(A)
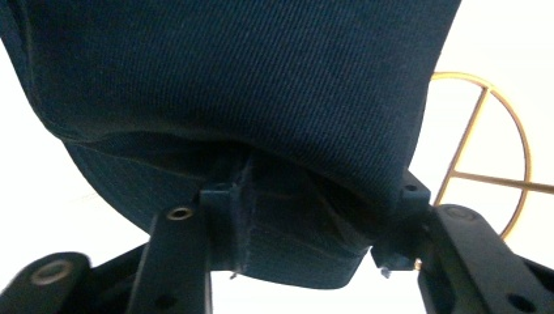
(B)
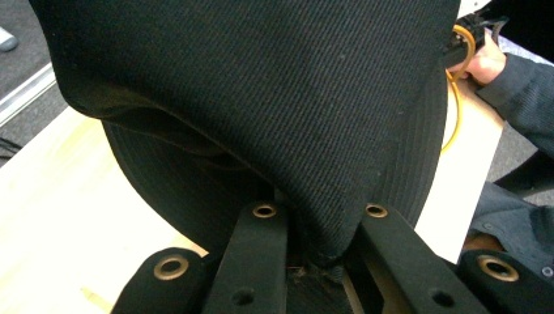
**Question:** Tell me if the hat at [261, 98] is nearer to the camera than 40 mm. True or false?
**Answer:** false

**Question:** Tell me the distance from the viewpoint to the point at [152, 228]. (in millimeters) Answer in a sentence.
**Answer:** From the viewpoint of this photo, the point at [152, 228] is 374 mm away.

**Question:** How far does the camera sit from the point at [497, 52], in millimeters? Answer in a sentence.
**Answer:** The z-distance from the camera to the point at [497, 52] is 474 mm.

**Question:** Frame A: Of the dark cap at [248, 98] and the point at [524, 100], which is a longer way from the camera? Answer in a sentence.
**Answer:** Seen from the camera, of the dark cap at [248, 98] and the point at [524, 100] the further one is the point at [524, 100].

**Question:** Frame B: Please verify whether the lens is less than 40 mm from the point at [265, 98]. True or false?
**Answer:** false

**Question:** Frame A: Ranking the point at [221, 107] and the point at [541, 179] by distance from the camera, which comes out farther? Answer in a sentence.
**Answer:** For the point at [221, 107] versus the point at [541, 179], the deeper object is the point at [541, 179].

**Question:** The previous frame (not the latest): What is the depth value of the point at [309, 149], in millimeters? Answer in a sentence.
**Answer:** Looking through the camera, the point at [309, 149] is about 68 mm away.

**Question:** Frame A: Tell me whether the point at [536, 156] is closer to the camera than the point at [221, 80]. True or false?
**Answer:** false

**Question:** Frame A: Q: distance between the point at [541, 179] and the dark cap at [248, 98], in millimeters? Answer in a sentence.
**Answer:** The vector from the point at [541, 179] to the dark cap at [248, 98] has a length of 293 mm.

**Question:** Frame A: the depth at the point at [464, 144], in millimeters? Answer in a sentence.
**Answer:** The point at [464, 144] sits 224 mm from the camera.

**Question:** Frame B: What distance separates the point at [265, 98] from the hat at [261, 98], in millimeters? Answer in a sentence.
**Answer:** Going straight from the point at [265, 98] to the hat at [261, 98] covers 1 mm.

